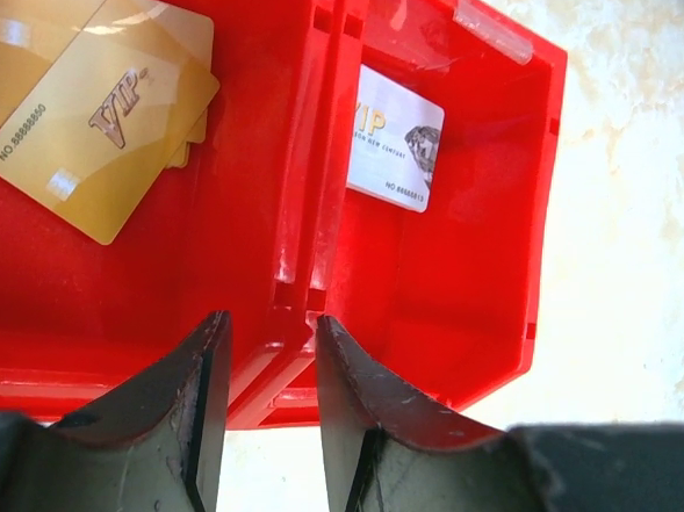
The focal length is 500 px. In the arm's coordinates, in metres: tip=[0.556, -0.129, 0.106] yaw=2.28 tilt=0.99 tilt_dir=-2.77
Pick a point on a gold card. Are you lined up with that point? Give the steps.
Gold card: at (92, 135)
Where the gripper would land if lowered vertically: (261, 327)
Gap right in the picture ≈ -0.044 m
Gap up in the picture ≈ 0.069 m
Picture right, in the arm's axes = (cos(yaw), sin(yaw)) = (cos(2.28), sin(2.28)) = (-0.651, 0.759)
Picture up, in the arm's axes = (-sin(yaw), cos(yaw)) = (-0.759, -0.651)
Move = gap right * picture right + gap up * picture up = -0.044 * (-0.651, 0.759) + 0.069 * (-0.759, -0.651) = (-0.024, -0.078) m
New position = tip + move = (0.556, -0.129) + (-0.024, -0.078) = (0.532, -0.207) m
Length of the move = sqrt((-0.024)^2 + (-0.078)^2) = 0.082 m
Lined up (within 0.02 m)? 0.082 >= 0.02, so no
